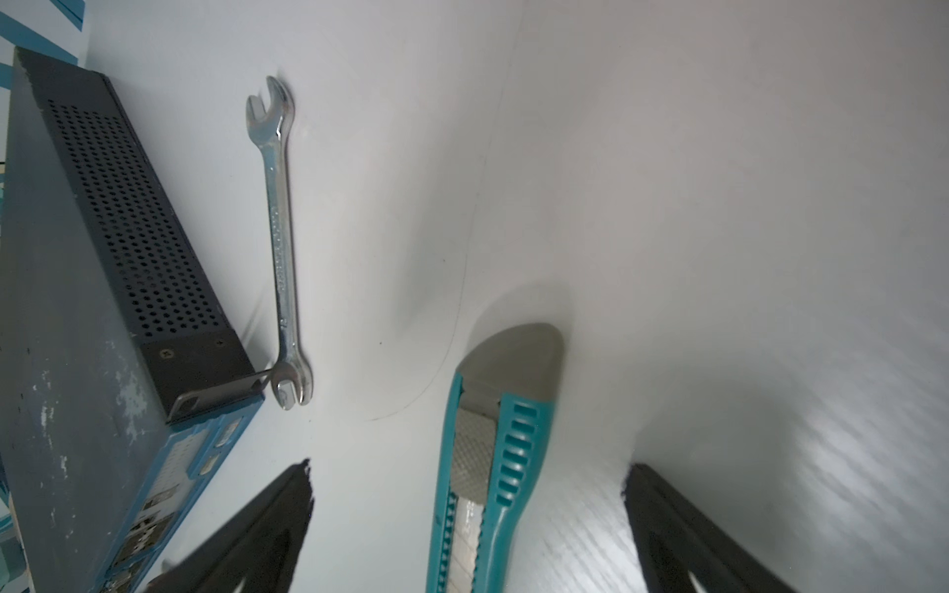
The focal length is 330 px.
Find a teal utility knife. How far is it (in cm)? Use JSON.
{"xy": [498, 414], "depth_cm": 10.3}
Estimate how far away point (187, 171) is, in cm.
21.2
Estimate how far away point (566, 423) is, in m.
0.11
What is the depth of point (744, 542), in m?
0.09
